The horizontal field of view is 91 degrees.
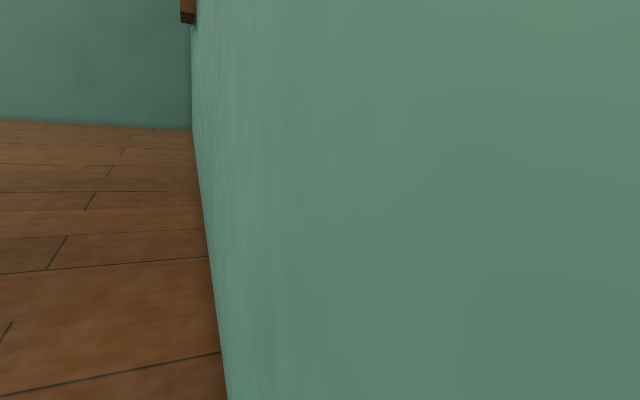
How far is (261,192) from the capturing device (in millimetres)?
208

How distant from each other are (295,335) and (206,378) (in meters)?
0.386

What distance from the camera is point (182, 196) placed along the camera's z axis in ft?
3.356

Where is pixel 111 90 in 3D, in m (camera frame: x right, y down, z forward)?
(-1.151, -0.604, 1.745)

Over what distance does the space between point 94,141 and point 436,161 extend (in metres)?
1.791

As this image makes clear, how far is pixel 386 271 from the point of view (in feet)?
0.259

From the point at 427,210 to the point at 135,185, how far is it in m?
1.180

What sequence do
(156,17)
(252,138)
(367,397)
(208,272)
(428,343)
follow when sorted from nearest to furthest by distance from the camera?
(428,343) < (367,397) < (252,138) < (208,272) < (156,17)

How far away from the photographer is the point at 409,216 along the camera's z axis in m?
0.070

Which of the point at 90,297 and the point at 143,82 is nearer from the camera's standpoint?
the point at 90,297

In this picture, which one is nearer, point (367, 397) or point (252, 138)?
point (367, 397)

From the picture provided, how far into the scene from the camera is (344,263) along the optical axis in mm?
100

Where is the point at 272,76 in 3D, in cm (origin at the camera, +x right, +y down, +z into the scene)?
(-2.6, -6.9, 17.6)

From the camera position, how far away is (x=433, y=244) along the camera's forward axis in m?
0.064

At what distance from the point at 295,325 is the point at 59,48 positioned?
2.120m

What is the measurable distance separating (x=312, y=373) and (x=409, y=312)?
77 mm

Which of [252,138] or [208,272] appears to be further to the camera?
[208,272]

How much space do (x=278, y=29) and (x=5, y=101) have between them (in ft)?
7.118

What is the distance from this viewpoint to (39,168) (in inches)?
42.65

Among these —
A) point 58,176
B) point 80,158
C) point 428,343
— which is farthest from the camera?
point 80,158

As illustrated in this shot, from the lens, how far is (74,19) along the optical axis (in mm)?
1578

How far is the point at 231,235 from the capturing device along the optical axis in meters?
0.352

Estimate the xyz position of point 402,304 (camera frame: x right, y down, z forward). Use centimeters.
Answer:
(1.9, 2.4, 7.3)
